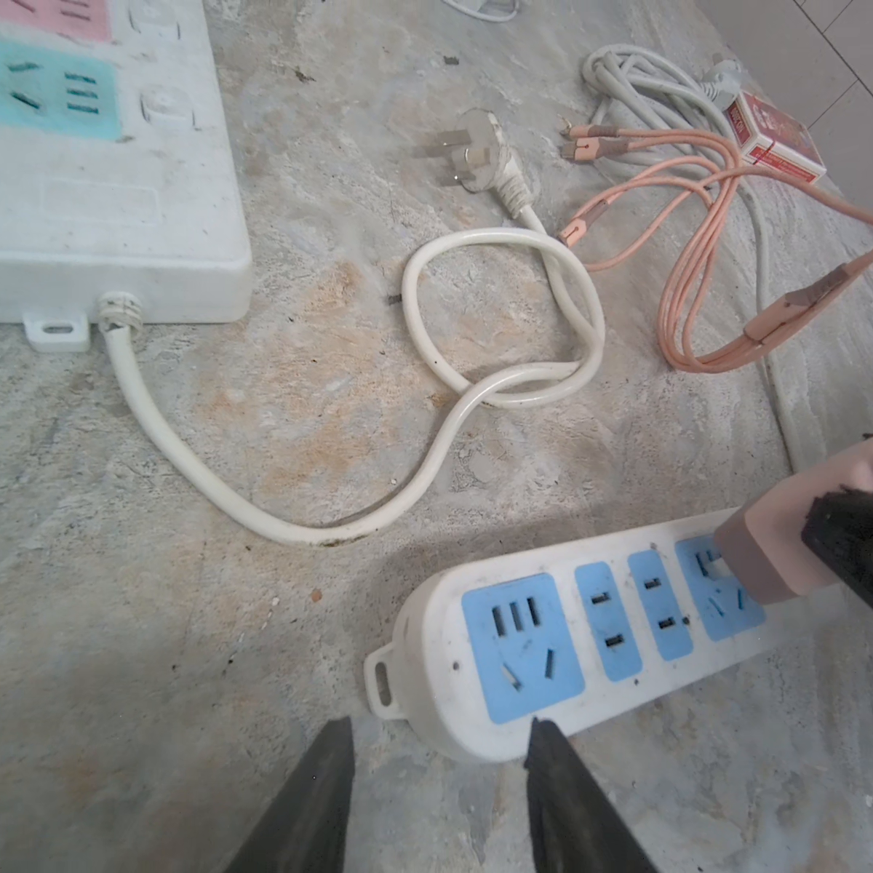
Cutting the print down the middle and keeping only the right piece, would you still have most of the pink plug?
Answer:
yes
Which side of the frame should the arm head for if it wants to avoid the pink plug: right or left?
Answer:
left
